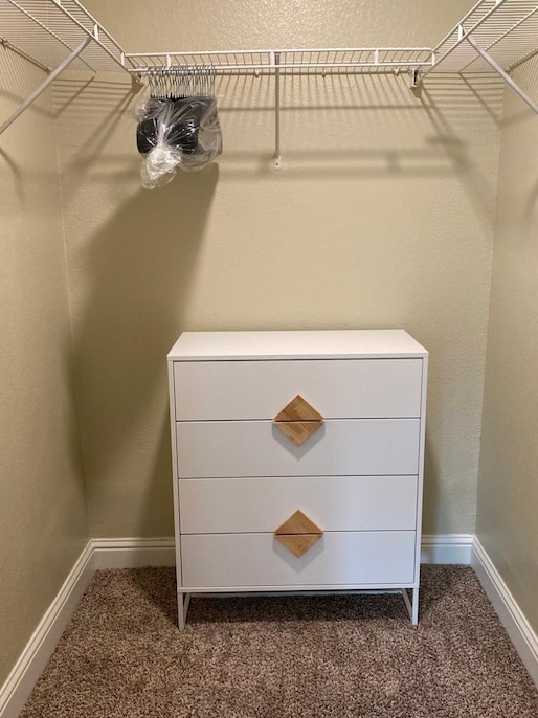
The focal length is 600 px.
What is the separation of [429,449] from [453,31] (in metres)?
1.29

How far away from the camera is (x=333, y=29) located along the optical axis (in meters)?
1.84

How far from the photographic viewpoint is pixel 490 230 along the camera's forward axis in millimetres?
1949

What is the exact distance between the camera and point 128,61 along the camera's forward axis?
1851 mm

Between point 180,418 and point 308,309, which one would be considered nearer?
point 180,418

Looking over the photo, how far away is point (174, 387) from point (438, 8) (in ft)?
4.55

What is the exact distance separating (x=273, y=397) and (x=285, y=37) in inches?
43.1

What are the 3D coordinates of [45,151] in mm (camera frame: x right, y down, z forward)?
(-667, -620, 1833)

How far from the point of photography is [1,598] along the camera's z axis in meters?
1.48

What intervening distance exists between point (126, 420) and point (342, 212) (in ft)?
3.34

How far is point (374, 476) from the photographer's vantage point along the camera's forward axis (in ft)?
5.69

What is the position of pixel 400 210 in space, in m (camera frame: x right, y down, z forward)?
(0.43, -0.48, 1.94)

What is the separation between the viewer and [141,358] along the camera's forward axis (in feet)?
6.74

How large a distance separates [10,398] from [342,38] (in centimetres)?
142

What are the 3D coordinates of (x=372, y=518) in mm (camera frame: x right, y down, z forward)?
(307, 475, 1756)

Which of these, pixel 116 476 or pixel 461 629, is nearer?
pixel 461 629

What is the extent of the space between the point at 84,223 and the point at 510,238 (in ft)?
4.40

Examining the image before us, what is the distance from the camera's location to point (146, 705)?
5.05ft

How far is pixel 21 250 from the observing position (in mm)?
1646

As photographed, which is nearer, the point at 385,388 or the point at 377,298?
the point at 385,388

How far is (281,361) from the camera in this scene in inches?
65.6
